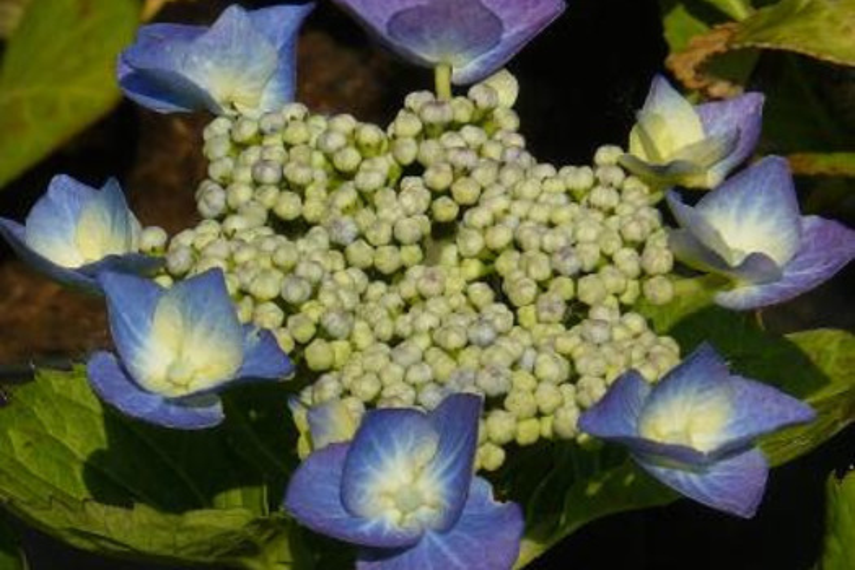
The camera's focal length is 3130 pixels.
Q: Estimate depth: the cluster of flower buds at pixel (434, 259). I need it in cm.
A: 47.5 centimetres
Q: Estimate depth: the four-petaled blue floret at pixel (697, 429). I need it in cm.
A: 44.0 centimetres
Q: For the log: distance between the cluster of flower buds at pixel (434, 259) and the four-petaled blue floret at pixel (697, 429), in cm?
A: 5.6 centimetres
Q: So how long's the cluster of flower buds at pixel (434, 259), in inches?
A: 2.9 inches
